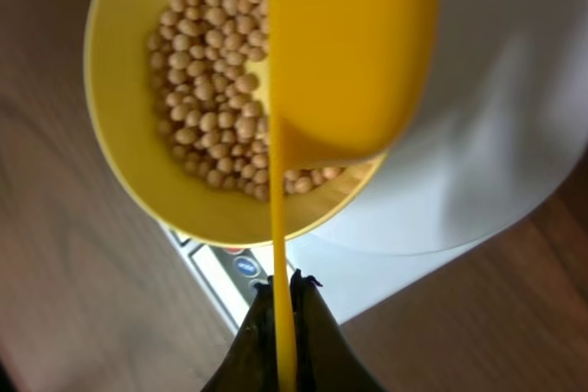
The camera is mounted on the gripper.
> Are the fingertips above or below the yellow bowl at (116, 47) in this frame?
In the frame, the fingertips are below the yellow bowl at (116, 47).
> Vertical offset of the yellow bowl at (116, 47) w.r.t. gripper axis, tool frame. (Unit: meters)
Around 0.055 metres up, I think.
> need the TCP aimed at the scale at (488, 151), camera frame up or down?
Up, in the image.
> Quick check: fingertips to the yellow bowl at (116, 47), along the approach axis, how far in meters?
0.085 metres ahead.
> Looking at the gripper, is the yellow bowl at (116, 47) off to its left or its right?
I'm going with left.
